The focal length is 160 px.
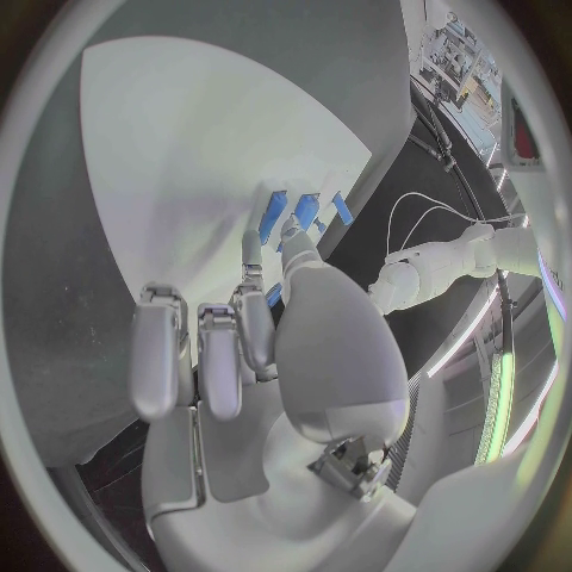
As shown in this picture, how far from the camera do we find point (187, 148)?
0.203ft

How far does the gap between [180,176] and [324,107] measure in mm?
123

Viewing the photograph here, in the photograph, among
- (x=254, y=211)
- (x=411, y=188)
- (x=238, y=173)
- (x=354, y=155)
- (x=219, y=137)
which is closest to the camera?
(x=219, y=137)

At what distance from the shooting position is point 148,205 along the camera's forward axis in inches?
2.51

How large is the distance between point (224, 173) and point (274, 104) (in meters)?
0.05

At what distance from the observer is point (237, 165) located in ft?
0.30

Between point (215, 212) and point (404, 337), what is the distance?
113.1 cm

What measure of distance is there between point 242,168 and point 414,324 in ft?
3.61

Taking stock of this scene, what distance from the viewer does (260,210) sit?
0.14 metres

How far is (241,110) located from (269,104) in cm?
2.0

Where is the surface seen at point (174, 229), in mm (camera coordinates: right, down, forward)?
(-68, -29, 88)

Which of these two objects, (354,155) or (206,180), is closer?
(206,180)

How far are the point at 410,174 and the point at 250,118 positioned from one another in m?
0.76

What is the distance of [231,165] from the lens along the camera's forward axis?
89 mm

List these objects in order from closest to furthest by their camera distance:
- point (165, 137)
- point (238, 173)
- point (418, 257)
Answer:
point (165, 137), point (238, 173), point (418, 257)

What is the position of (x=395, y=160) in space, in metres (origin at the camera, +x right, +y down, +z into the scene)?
(0.484, -0.423, 0.497)

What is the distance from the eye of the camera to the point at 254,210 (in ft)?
0.45

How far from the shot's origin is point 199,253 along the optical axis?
0.395 feet

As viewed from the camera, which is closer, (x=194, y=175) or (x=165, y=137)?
(x=165, y=137)

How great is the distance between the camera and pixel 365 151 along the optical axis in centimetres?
22.3

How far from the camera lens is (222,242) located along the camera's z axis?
134 mm

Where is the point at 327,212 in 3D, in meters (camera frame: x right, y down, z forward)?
(0.085, -0.106, 0.275)
